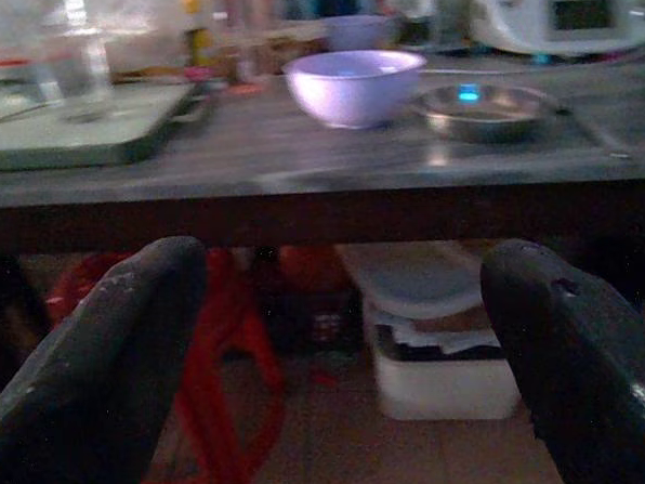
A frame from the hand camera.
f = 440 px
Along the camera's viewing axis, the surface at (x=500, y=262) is 3.9 in out.
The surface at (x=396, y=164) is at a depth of 15.2 in.
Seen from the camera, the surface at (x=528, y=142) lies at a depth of 15.9 in.
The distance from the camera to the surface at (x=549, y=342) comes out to 3.0 in.
